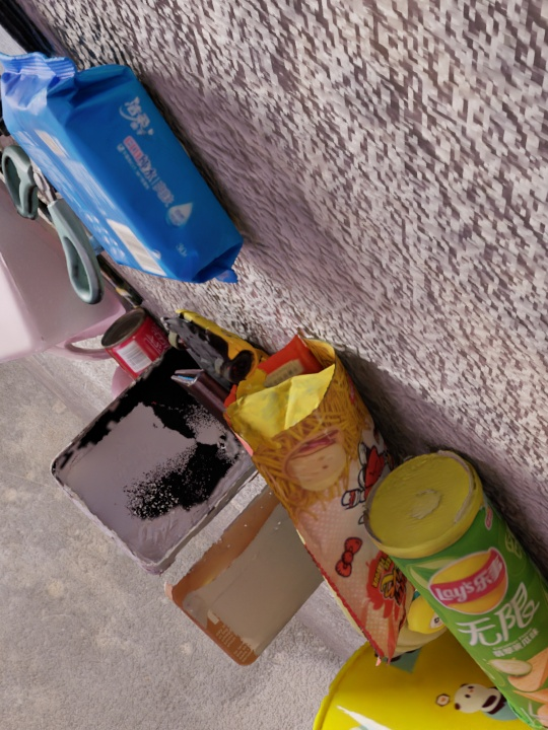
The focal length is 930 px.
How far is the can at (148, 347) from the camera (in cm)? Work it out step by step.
Edge pixels: (119, 317), (221, 419)
True size ≈ 14.1 cm
Size in pixels = sqrt((221 - 119)^2 + (419 - 317)^2) = 144 px
Distance from the camera = focal length * true size / size in pixels = 930 * 14.1 / 144 = 91.1 cm
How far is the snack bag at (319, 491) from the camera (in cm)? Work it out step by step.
Edge pixels: (235, 388), (398, 654)
True size ≈ 19.9 cm
Size in pixels = sqrt((398 - 235)^2 + (654 - 388)^2) = 312 px
Distance from the camera = focal length * true size / size in pixels = 930 * 19.9 / 312 = 59.3 cm
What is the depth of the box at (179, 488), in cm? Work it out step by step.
Edge pixels: (106, 405), (302, 607)
True size ≈ 25.0 cm
Size in pixels = sqrt((302 - 106)^2 + (607 - 405)^2) = 281 px
Distance from the camera = focal length * true size / size in pixels = 930 * 25.0 / 281 = 82.7 cm
